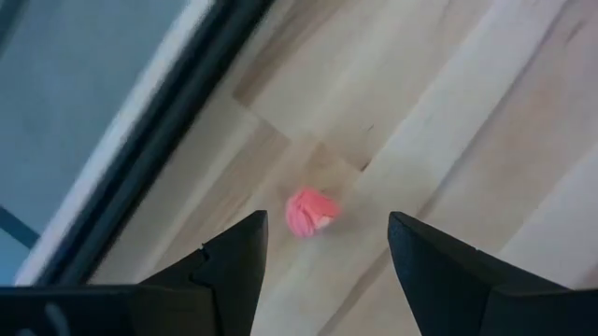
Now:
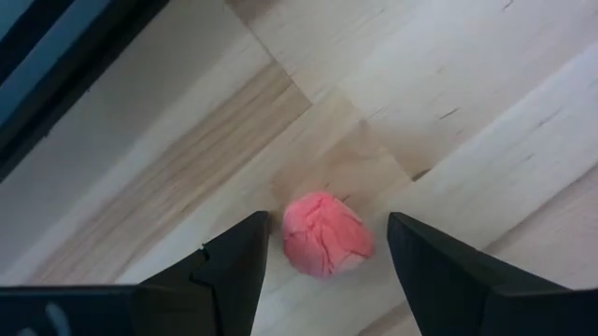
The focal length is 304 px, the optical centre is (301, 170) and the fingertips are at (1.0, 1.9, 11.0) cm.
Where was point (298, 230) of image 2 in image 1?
[294, 211]
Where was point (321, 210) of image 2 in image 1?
[304, 197]
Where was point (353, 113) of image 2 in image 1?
[314, 140]
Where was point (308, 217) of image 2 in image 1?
[297, 203]
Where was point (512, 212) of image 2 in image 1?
[431, 178]
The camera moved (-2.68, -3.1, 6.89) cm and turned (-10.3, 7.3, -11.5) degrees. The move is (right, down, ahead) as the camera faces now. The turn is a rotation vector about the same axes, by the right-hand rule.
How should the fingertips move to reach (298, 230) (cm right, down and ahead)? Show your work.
Match in image 1: (294, 211)
Lens distortion: small
Without the rotation = (294, 211) rotated by (10.3, -7.3, 11.5) degrees = (253, 150)
Disparity in y = 150 - 230 = -80 px
Pixels from centre = 150 - 170 = -20 px
Depth = (focal length * move down - pixels from centre * move ahead) / disparity = (304 * (-3.1) - (-20) * 6.89) / (-80) = (-942.4 - (-137.8)) / (-80) = -804.6 / (-80) = 10.1 cm
Right of the camera = (x - centre x) * depth / focal length = (298 - 301) * 10.1 / 304 = -0.1 cm
Down from the camera = (y - centre y) * depth / focal length = (230 - 170) * 10.1 / 304 = 2.0 cm
Offset = (right, down, depth) - fingertips = (-0.1, 2.0, 10.1) - (1.0, 1.9, 11.0) = (-1.1, 0.1, -0.9) cm
Is that point where the fingertips would close? yes
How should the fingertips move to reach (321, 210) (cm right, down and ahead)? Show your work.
Match in image 1: (304, 197)
Lens distortion: small
Without the rotation = (304, 197) rotated by (10.3, -7.3, 11.5) degrees = (265, 139)
Disparity in y = 139 - 210 = -71 px
Pixels from centre = 139 - 170 = -31 px
Depth = (focal length * move down - pixels from centre * move ahead) / disparity = (304 * (-3.1) - (-31) * 6.89) / (-71) = (-942.4 - (-213.59)) / (-71) = -728.81 / (-71) = 10.3 cm
Right of the camera = (x - centre x) * depth / focal length = (321 - 301) * 10.3 / 304 = 0.7 cm
Down from the camera = (y - centre y) * depth / focal length = (210 - 170) * 10.3 / 304 = 1.4 cm
Offset = (right, down, depth) - fingertips = (0.7, 1.4, 10.3) - (1.0, 1.9, 11.0) = (-0.3, -0.5, -0.7) cm
Is that point where the fingertips would close? yes
